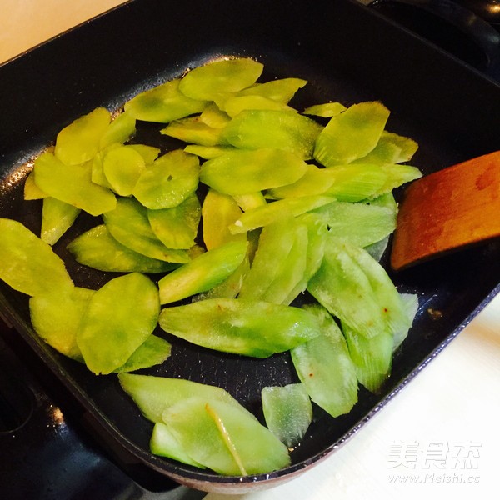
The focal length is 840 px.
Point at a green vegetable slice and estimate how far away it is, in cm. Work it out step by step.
Pixel: (241, 325)
Opposite edges: (159, 322), (317, 330)
Size in the image = √((317 - 159)² + (330 - 322)²) = 158 px
True size ≈ 8.3 cm
Distance from the camera = focal length × true size / size in the image = 840 × 8.3 / 158 = 44.1 cm
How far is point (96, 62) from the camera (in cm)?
52.9
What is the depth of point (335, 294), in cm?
46.0
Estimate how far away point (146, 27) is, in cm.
54.1
